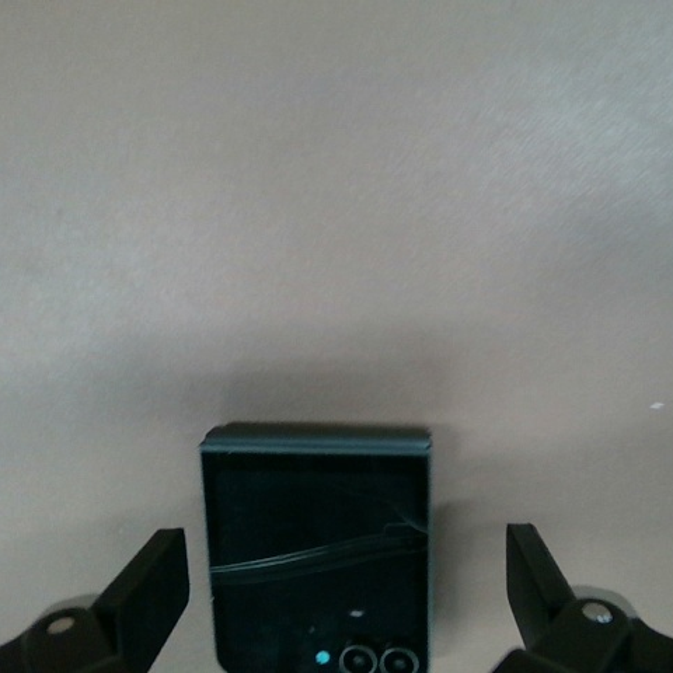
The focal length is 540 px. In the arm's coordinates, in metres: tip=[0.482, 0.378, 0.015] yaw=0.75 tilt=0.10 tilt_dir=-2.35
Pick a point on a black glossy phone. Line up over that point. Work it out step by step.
Black glossy phone: at (316, 541)
Spot straight below the gripper: (347, 536)
Error right in the image ≈ -0.010 m
Error up in the image ≈ -0.003 m
Image right, in the arm's axes = (cos(yaw), sin(yaw)) = (cos(0.75), sin(0.75)) = (0.732, 0.682)
Image up, in the arm's axes = (-sin(yaw), cos(yaw)) = (-0.682, 0.732)
Move = error right × image right + error up × image up = -0.010 × (0.732, 0.682) + (-0.003) × (-0.682, 0.732) = (-0.005, -0.009) m
Target = tip + move = (0.482, 0.378) + (-0.005, -0.009) = (0.477, 0.369) m
Distance to move = √((-0.005)² + (-0.009)²) = 0.010 m
Lined up before the move (within 0.02 m)? 0.010 < 0.02, so yes
